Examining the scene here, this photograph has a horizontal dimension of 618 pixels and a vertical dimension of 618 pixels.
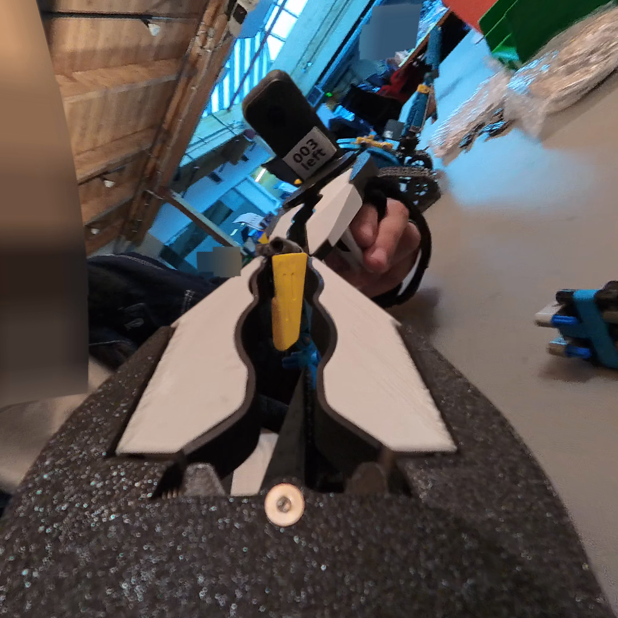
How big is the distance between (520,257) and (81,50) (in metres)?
4.616

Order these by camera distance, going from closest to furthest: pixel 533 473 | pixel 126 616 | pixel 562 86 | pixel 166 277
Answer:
pixel 126 616 < pixel 533 473 < pixel 562 86 < pixel 166 277

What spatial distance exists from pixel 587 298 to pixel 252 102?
9.50 inches

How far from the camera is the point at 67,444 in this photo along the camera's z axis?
63 mm

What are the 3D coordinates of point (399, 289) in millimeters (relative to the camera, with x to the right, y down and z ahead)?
(77, -18, 292)

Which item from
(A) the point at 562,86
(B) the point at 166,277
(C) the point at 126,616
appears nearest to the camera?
(C) the point at 126,616

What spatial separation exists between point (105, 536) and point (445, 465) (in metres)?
0.057

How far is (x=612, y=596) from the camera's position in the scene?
0.389ft

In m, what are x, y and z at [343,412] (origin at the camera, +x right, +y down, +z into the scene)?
(0.007, 0.022, 0.072)

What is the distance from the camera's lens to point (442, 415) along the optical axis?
73mm

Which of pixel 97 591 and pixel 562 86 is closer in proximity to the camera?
pixel 97 591

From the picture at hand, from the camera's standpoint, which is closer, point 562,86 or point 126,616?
point 126,616

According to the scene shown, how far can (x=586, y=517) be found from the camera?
13.6 cm

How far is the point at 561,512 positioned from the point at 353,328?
0.177 feet

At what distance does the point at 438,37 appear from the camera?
0.414 m

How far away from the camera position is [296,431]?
1.027 feet

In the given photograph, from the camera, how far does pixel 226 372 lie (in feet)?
0.261

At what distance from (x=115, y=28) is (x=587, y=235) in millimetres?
4815

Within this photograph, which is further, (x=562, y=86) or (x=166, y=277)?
(x=166, y=277)

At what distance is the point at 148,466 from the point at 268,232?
207 millimetres

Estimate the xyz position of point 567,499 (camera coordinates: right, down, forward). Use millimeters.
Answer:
(103, 76, 143)

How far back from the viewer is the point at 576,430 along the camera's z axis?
0.157 m

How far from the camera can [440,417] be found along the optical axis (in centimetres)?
7.2
